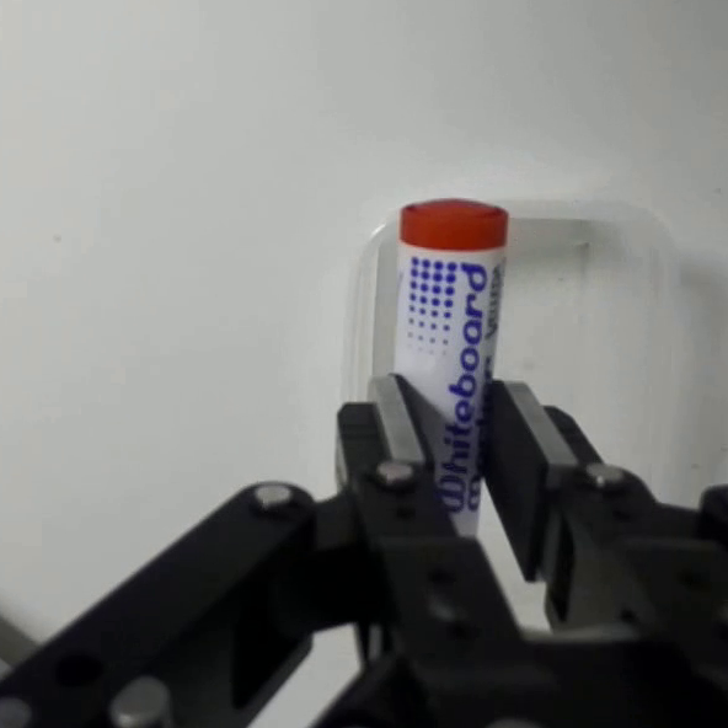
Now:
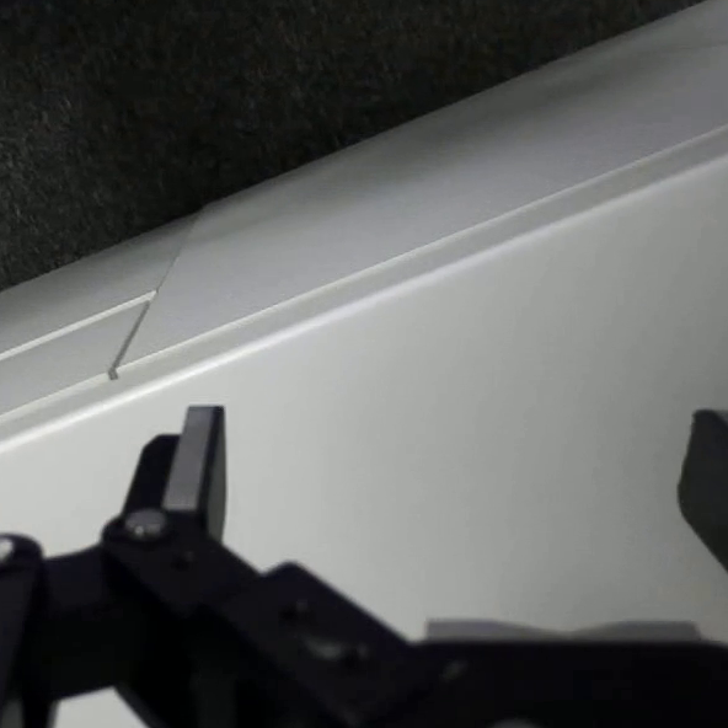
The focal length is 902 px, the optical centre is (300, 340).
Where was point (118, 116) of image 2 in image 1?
out of view
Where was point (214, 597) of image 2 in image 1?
on the gripper
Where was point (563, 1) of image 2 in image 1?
out of view
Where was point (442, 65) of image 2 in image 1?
out of view
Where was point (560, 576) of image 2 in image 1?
out of view
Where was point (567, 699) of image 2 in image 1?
on the gripper
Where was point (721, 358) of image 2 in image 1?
out of view
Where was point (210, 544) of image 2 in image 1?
on the gripper
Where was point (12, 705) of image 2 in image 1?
on the gripper
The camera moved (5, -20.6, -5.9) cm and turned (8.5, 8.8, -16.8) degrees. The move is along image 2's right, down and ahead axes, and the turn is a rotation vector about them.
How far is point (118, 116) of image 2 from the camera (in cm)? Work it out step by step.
Same point in image 1: out of view, so can't triangulate
Depth by eye ≈ 115.9 cm
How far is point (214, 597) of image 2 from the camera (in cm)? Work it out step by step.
Same point in image 1: it moves with the camera, so can't triangulate
Depth by eye ≈ 9.9 cm
